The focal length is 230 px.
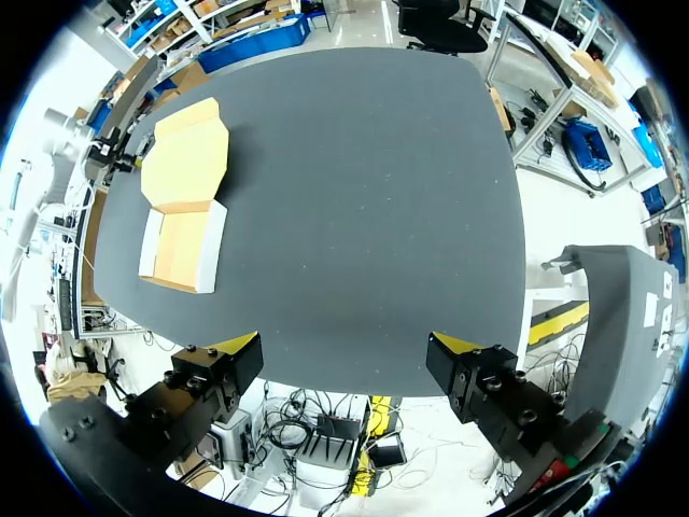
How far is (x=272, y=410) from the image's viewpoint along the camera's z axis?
897mm

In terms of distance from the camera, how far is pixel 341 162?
31.9 cm

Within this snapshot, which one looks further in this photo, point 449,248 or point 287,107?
point 287,107

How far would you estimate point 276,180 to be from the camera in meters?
0.330

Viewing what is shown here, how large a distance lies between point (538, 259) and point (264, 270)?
127.3 cm

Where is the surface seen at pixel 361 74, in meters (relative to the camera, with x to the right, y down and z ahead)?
(0.029, -0.371, 0.345)

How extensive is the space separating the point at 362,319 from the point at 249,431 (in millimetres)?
1121

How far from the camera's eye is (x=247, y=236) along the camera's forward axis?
1.062ft

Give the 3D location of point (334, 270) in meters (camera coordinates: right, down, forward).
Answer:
(-0.017, 0.016, 0.298)

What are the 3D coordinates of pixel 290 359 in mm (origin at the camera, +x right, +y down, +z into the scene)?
(-80, 140, 289)

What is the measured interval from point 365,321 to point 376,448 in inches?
41.50

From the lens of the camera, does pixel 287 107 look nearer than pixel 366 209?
No

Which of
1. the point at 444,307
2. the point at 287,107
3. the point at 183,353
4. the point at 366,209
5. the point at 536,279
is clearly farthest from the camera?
the point at 536,279

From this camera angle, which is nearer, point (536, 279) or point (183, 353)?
point (183, 353)

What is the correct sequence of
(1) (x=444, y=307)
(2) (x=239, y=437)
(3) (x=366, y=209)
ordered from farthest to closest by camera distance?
1. (2) (x=239, y=437)
2. (3) (x=366, y=209)
3. (1) (x=444, y=307)

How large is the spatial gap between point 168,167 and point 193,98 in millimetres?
356

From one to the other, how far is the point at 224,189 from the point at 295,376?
12.91 inches

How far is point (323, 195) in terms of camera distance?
31.5 cm

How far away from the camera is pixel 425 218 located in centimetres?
29.0

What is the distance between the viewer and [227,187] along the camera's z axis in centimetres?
34.4

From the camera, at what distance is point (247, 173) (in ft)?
1.121

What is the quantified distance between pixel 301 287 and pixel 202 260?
0.160 metres

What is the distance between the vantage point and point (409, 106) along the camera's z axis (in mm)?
319
